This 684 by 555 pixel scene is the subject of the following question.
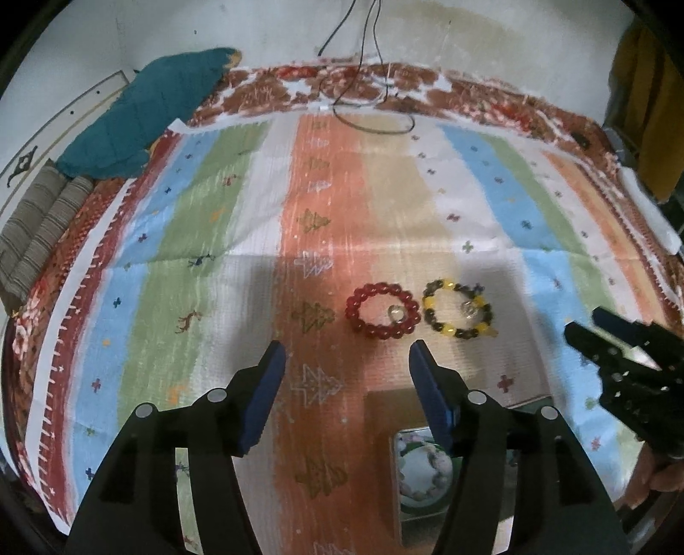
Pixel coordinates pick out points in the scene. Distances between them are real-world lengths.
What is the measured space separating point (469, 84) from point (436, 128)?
0.400 meters

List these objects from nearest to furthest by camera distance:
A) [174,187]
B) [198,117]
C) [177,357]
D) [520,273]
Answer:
[177,357] < [520,273] < [174,187] < [198,117]

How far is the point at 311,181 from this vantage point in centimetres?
36.5

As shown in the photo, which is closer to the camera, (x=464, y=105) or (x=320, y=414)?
(x=320, y=414)

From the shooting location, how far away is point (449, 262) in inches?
11.64

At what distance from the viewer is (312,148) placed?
1.360 ft

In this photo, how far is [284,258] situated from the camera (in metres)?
0.288

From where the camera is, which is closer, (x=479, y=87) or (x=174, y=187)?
(x=174, y=187)

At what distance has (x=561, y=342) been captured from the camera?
0.778 ft

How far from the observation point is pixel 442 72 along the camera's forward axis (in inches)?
24.87

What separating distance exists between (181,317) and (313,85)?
2.238ft

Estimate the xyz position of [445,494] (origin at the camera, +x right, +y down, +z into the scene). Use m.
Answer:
(0.086, 0.186, 0.161)

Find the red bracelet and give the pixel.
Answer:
(381, 311)

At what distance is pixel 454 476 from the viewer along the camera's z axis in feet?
0.559

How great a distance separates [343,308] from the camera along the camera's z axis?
0.258 meters

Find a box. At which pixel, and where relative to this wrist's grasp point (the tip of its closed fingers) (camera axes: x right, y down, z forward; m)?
(421,478), offset (0.064, 0.132, 0.039)

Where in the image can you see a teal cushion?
(141, 124)

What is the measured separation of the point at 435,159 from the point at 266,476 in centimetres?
51.0

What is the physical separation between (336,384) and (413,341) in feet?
0.276

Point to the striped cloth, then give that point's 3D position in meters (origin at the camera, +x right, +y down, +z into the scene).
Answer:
(265,222), at (-0.102, -0.075, 0.316)

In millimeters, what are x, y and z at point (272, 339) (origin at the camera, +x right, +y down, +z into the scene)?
(-69, 54, 234)
